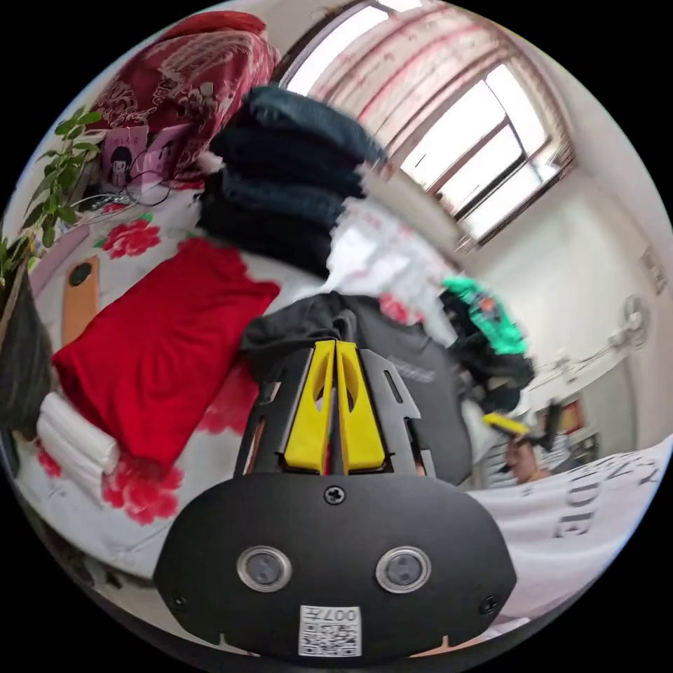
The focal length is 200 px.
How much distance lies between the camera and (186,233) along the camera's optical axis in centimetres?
32.7

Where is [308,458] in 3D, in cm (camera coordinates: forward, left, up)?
(6.1, 1.0, -4.0)

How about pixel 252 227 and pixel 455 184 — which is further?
pixel 455 184

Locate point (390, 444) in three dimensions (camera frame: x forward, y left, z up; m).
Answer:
(0.065, -0.019, -0.037)

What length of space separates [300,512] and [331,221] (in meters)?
0.582

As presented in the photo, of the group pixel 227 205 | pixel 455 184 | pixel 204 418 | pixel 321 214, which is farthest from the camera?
pixel 455 184

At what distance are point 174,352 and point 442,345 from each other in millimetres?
867

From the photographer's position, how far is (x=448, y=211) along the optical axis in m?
1.892

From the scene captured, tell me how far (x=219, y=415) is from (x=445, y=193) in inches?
107.56

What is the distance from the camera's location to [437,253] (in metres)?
1.997

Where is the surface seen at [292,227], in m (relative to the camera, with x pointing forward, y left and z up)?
(0.426, 0.110, 0.277)

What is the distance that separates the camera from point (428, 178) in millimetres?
1559

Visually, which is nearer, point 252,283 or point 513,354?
point 252,283

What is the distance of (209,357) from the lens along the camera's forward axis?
249mm

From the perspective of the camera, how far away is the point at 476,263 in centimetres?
212.0

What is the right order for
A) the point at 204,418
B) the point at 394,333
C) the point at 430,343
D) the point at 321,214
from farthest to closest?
the point at 430,343
the point at 394,333
the point at 321,214
the point at 204,418

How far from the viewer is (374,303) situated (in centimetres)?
57.2

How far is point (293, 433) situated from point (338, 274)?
561 millimetres

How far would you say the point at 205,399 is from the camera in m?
0.228

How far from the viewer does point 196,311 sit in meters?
0.262

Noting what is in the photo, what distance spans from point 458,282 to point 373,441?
127.6 centimetres

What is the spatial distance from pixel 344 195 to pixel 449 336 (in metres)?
0.782
